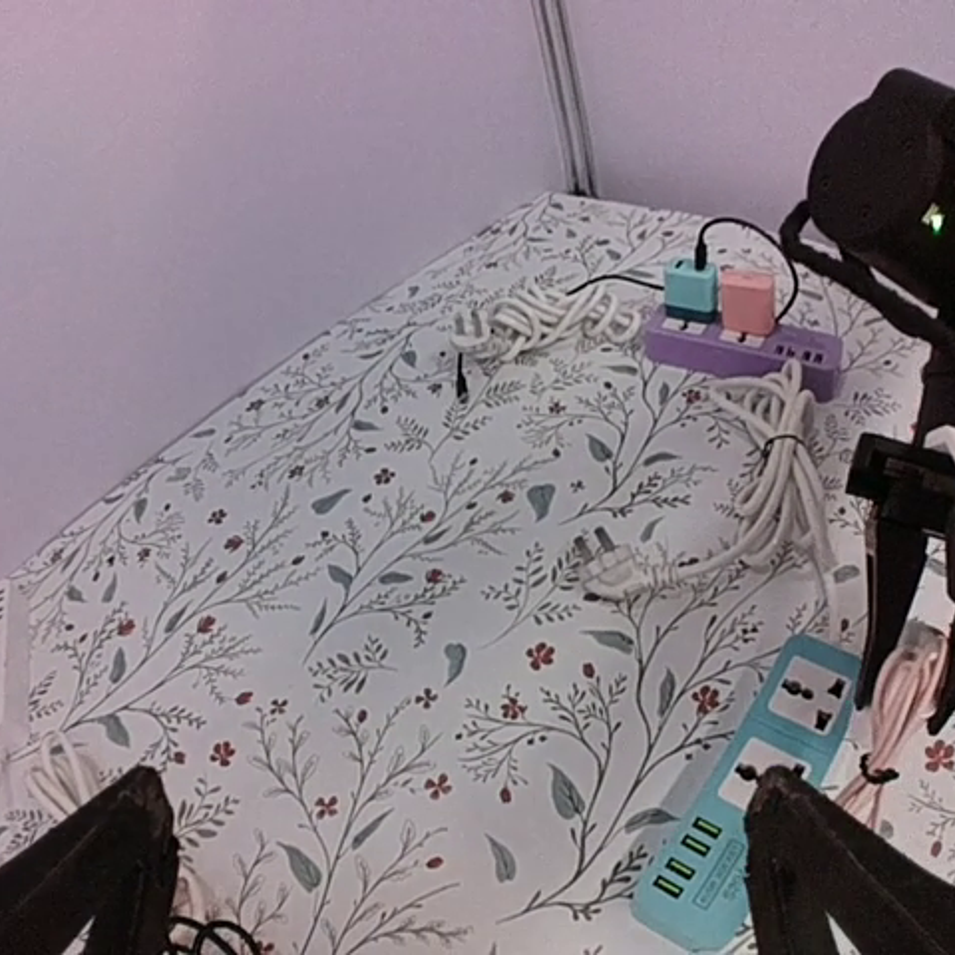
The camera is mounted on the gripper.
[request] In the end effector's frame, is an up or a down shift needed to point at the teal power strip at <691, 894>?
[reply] down
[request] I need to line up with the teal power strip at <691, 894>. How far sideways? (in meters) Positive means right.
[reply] 0.096
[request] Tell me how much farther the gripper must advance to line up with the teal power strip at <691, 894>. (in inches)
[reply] 3.0
